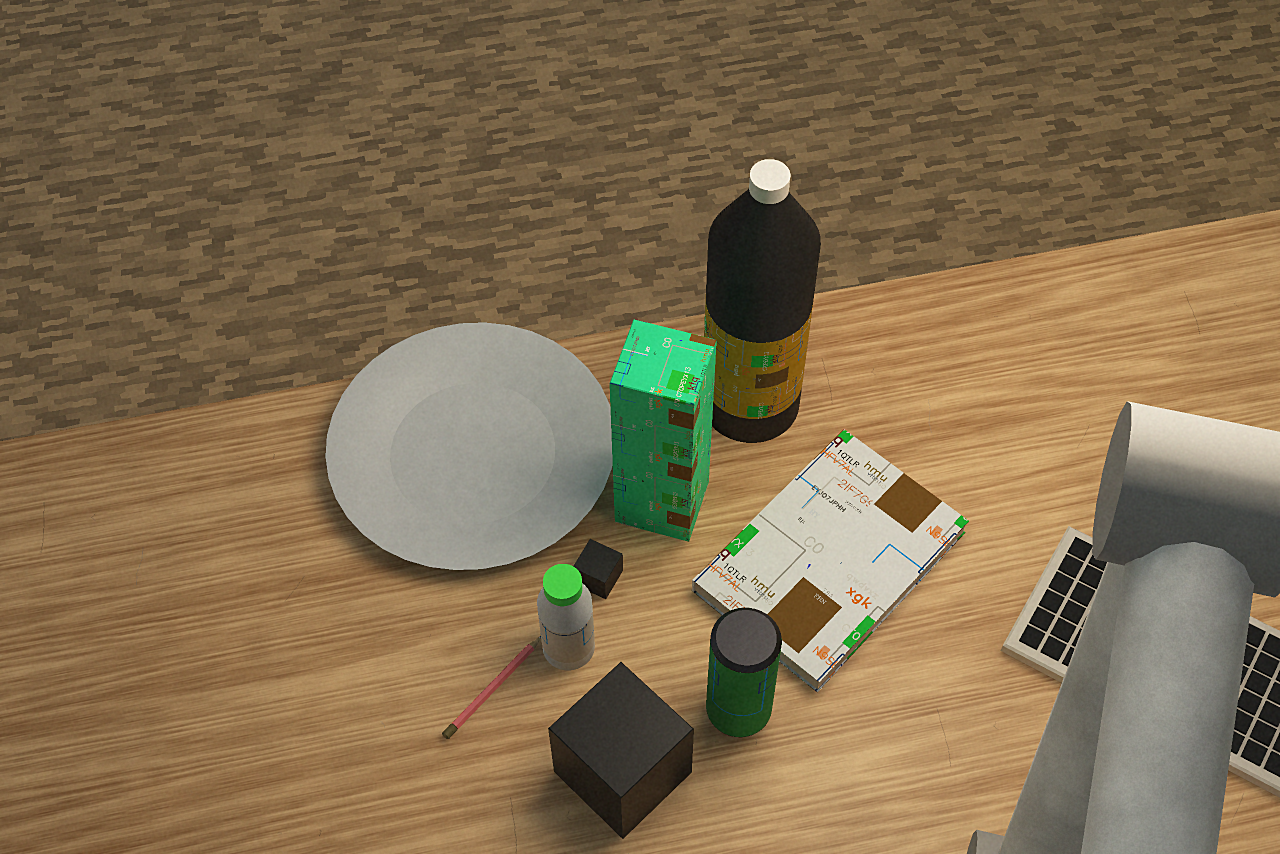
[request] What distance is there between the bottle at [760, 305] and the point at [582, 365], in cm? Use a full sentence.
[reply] A string stretched from the bottle at [760, 305] to the point at [582, 365] would measure 24 centimeters.
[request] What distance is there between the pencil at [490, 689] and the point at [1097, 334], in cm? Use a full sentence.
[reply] A string stretched from the pencil at [490, 689] to the point at [1097, 334] would measure 64 centimeters.
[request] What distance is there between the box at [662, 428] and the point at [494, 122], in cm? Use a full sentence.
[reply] A string stretched from the box at [662, 428] to the point at [494, 122] would measure 138 centimeters.
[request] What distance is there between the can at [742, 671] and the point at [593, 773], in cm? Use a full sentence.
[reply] A string stretched from the can at [742, 671] to the point at [593, 773] would measure 13 centimeters.
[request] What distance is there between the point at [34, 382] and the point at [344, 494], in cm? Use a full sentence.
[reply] A string stretched from the point at [34, 382] to the point at [344, 494] would measure 107 centimeters.
